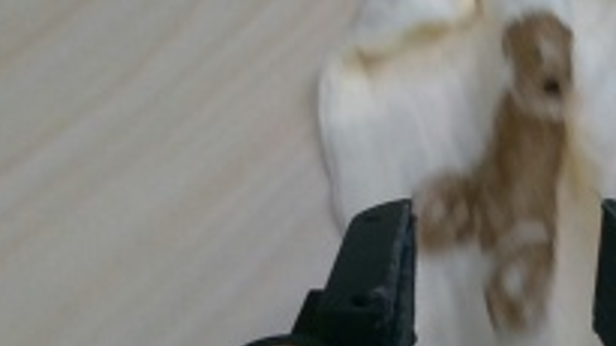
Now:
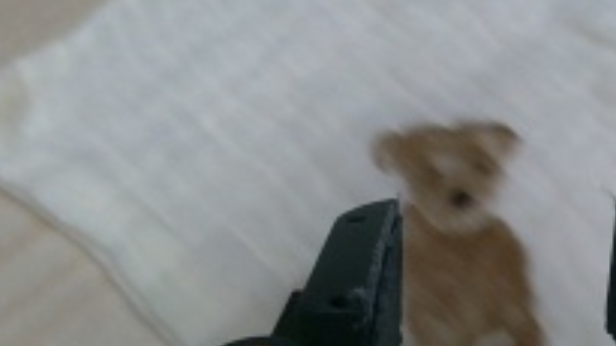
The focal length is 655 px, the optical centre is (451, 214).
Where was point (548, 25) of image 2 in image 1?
[394, 6]
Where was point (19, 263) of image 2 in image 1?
out of view
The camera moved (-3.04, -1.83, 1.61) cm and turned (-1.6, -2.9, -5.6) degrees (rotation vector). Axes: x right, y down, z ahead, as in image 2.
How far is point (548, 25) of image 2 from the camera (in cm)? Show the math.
Match in image 1: (394, 6)
Lens distortion: small
With the camera's turn undone = (394, 6) rotated by (1.6, 2.9, 5.6) degrees = (448, -17)
Parallax in x = 448 - 548 = -100 px
Pixels from centre = 448 - 451 = -3 px
Depth = (focal length · move right - pixels from centre · move ahead) / parallax = (655 · (-3.04) - (-3) · 1.61) / (-100) = (-1991.2 - (-4.83)) / (-100) = -1986.37 / (-100) = 19.9 cm
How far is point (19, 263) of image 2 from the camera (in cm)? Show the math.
Match in image 1: out of view, so can't triangulate
Estimated depth ≈ 16.0 cm
